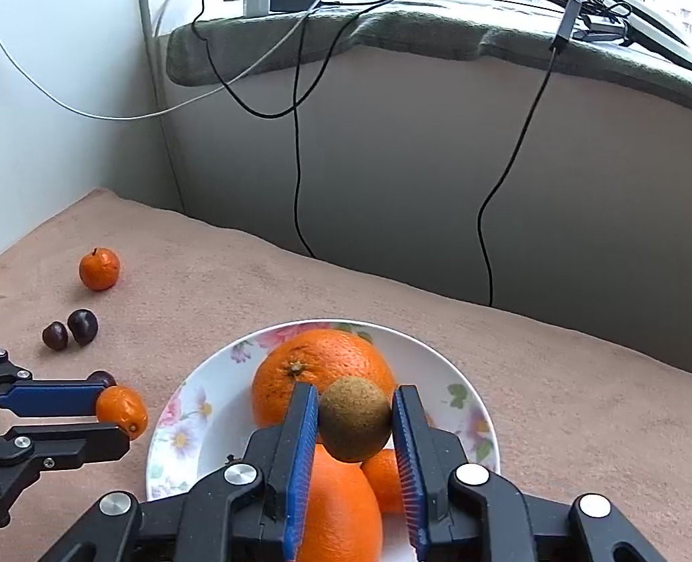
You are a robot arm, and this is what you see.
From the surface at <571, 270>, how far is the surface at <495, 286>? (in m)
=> 0.089 m
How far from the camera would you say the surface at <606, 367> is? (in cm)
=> 24.6 cm
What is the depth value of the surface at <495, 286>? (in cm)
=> 43.9 cm
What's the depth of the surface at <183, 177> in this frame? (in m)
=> 0.607 m
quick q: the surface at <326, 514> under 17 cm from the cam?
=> yes
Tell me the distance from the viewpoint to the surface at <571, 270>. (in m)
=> 0.382 m
